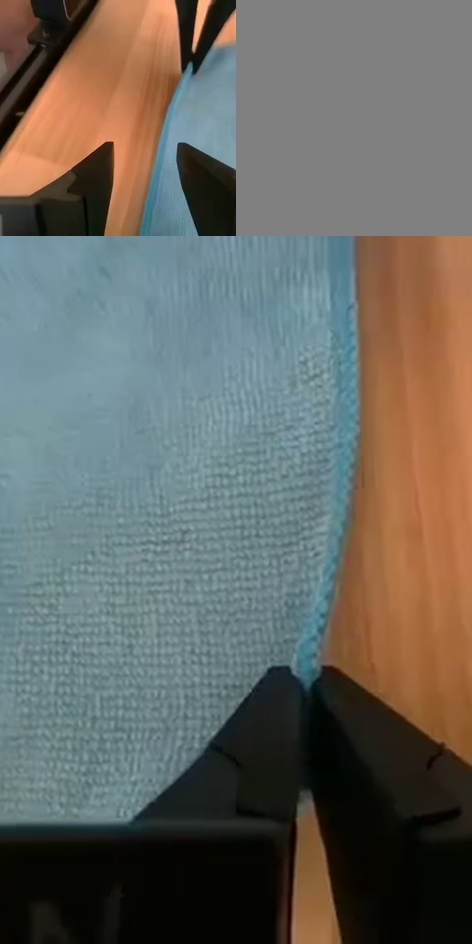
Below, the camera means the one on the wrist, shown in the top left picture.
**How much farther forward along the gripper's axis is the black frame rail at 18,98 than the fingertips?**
about 4.1 centimeters

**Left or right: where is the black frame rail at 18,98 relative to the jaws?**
left

